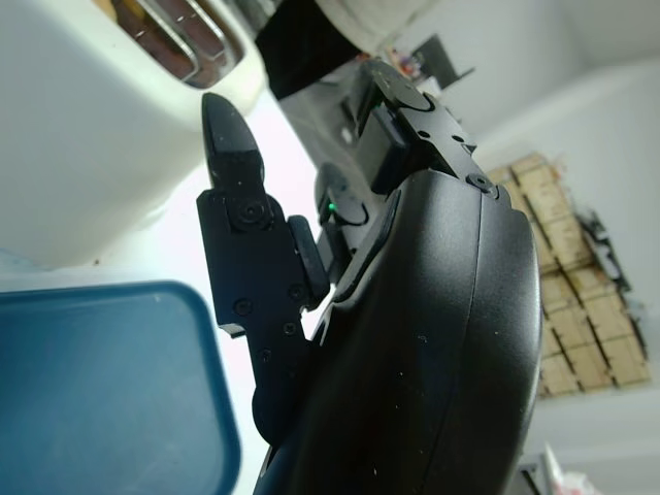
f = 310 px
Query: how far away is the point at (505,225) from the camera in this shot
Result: The point at (505,225) sits about 7.1 centimetres away.
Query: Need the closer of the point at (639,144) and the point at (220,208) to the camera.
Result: The point at (220,208) is nearer the lens.
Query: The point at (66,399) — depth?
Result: I'd estimate 17.2 centimetres.
